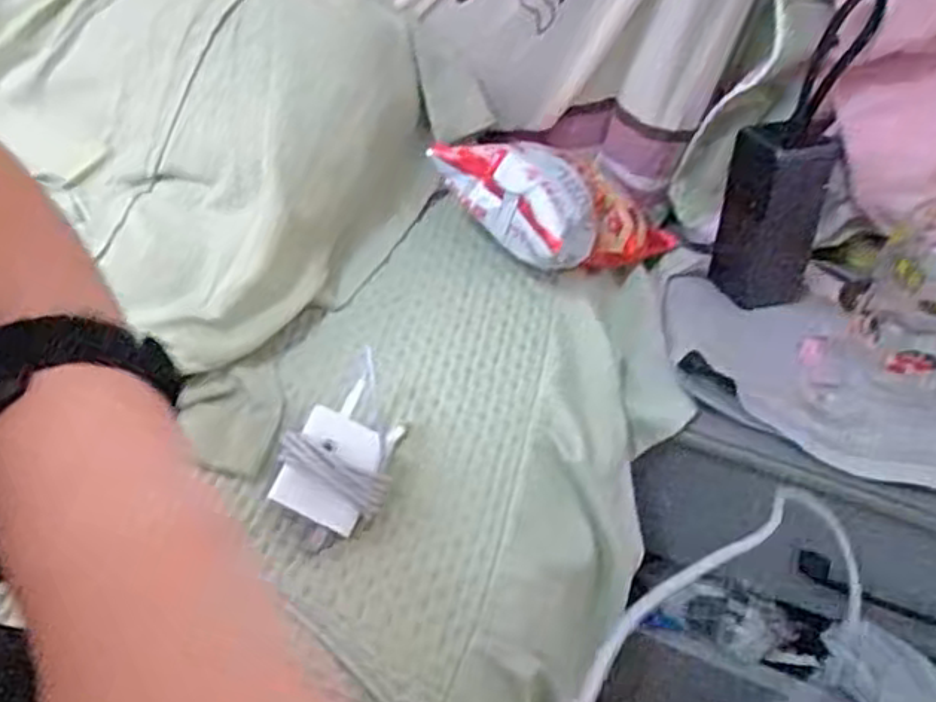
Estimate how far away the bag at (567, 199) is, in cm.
66.9
